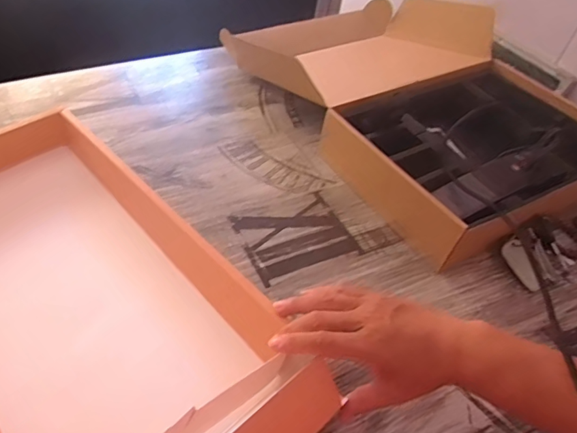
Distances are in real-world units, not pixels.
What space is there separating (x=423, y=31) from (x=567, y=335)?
2.063ft

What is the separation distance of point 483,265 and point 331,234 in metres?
0.193

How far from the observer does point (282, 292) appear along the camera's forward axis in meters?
0.556

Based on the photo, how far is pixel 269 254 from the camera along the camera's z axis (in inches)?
23.58

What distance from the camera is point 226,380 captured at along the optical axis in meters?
0.484

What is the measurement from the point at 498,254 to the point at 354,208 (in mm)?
187

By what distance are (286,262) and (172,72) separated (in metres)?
0.477

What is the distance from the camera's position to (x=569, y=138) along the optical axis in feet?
2.346

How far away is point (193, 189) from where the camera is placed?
0.657 m

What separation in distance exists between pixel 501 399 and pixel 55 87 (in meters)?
0.783

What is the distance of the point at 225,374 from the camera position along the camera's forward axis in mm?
490

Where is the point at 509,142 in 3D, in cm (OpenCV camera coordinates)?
(33.8, -11.6, 78.5)

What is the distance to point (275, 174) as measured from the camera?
2.295ft

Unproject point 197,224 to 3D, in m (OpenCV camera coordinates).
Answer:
(-0.122, 0.010, 0.613)

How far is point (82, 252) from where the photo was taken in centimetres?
57.6

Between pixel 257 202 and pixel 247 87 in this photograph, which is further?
pixel 247 87

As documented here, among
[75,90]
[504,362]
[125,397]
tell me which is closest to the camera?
[504,362]

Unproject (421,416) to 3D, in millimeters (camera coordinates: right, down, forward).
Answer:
(129, 198, 491)

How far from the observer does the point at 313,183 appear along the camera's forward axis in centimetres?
69.9

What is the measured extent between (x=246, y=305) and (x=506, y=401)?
241 millimetres

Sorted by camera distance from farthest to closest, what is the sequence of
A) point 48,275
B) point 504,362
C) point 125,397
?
1. point 48,275
2. point 125,397
3. point 504,362

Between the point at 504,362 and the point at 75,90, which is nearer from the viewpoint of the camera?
the point at 504,362

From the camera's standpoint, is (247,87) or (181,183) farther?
(247,87)
